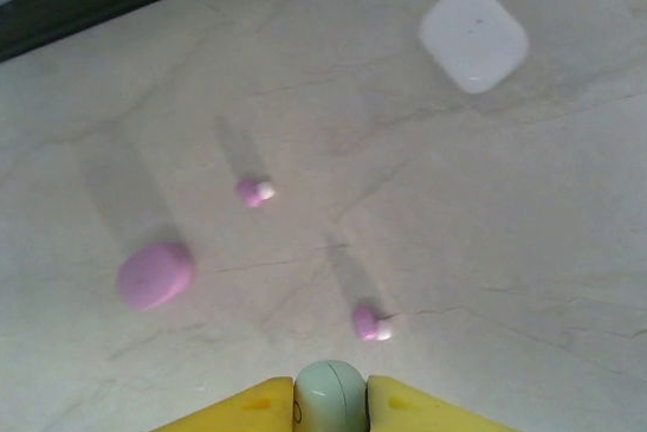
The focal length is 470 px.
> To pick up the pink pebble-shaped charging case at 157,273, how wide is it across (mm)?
About 41 millimetres, judging by the image.
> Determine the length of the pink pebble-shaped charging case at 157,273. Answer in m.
About 0.058 metres.
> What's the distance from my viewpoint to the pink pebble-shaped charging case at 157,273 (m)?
That's 0.337 metres.
